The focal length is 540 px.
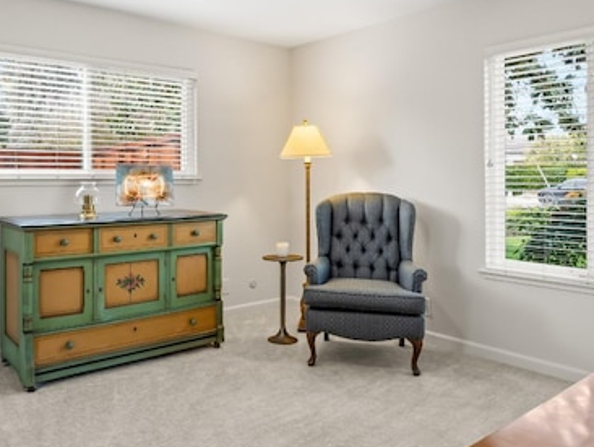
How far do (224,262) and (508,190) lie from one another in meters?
2.30

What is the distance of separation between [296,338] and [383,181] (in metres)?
1.44

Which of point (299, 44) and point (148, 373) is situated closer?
point (148, 373)

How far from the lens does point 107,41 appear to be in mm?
3839

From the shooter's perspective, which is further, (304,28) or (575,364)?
(304,28)

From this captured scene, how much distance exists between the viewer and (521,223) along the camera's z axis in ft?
12.6

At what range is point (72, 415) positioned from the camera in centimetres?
272

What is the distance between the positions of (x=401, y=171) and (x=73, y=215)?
249 centimetres

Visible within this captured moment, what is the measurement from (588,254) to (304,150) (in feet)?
6.49

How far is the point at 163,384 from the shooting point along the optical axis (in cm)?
319

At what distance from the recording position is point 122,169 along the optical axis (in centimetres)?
367

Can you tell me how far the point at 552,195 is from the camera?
369 cm

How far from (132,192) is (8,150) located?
87 centimetres

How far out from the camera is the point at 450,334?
4.15m

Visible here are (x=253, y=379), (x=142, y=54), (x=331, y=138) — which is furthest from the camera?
(x=331, y=138)

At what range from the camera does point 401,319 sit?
3492mm

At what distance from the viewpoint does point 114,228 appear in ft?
11.0

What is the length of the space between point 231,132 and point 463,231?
2062 millimetres

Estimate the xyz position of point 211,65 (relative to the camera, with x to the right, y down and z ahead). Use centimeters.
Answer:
(-74, -136, 455)

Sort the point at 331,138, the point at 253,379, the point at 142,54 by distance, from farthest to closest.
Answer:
the point at 331,138 → the point at 142,54 → the point at 253,379

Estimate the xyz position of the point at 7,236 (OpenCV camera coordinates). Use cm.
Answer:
(-183, 8, 325)

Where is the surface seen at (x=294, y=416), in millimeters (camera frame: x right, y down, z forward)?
(-27, 967, 2840)

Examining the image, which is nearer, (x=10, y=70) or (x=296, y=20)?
(x=10, y=70)
